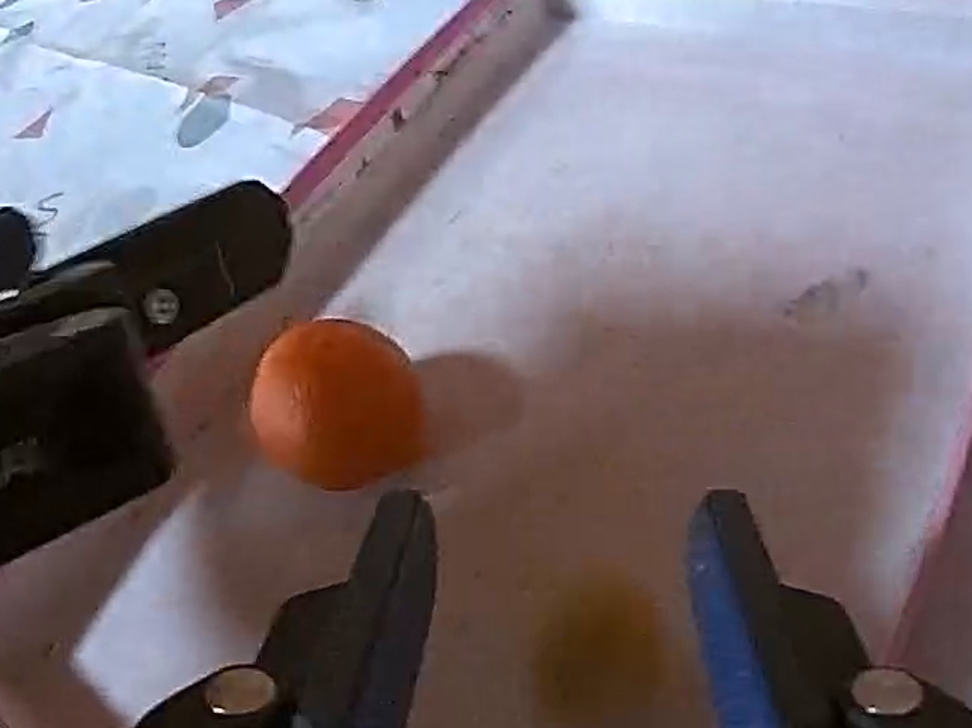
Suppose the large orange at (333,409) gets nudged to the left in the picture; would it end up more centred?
No
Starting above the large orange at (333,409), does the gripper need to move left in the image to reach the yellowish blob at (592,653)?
No
